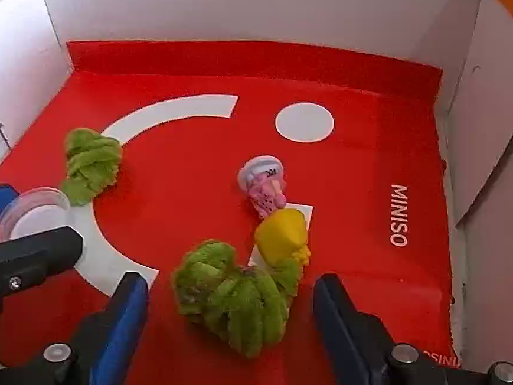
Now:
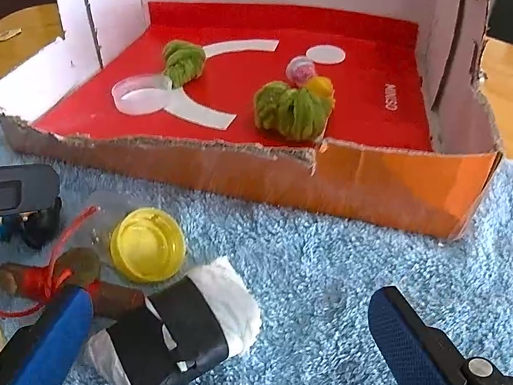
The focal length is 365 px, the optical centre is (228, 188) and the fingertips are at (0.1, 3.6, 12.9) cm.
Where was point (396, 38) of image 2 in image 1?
[409, 91]
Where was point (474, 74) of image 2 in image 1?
out of view
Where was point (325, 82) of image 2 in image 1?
[293, 225]
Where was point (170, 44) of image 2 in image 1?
[72, 136]
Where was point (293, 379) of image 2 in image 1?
out of view
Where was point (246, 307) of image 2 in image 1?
out of view
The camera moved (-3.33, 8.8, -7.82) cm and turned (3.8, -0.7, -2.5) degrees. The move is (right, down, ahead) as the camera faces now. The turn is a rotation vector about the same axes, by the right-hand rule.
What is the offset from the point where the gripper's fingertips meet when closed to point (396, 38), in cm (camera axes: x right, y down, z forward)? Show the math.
In image 1: (409, 91)
Lens distortion: too large to triangulate
Estimated depth ≈ 27.2 cm
Right of the camera ≈ 14.5 cm
Down from the camera ≈ -12.9 cm
From the fingertips = (right, down, depth) - fingertips = (14.5, -12.9, 27.2) - (0.1, 3.6, 12.9) = (14.4, -16.5, 14.3) cm
Is that point where the fingertips would close? no
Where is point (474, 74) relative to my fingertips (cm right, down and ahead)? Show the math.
In image 1: out of view, so can't triangulate
Estimated depth ≈ 15.4 cm
Right of the camera ≈ 13.0 cm
Down from the camera ≈ -6.0 cm
From the fingertips = (right, down, depth) - fingertips = (13.0, -6.0, 15.4) - (0.1, 3.6, 12.9) = (12.9, -9.6, 2.5) cm
Is that point where the fingertips would close? no
